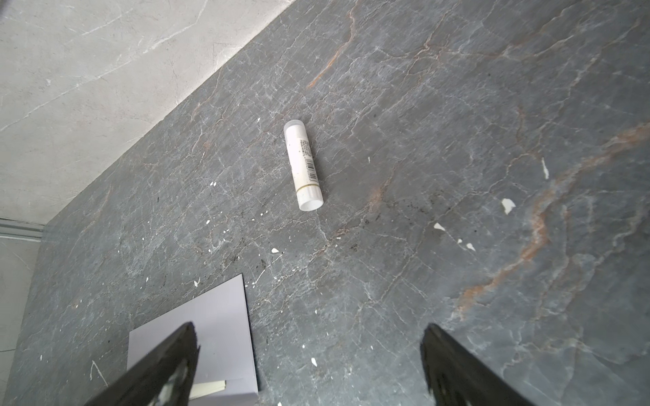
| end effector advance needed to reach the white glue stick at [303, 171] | 16 centimetres |
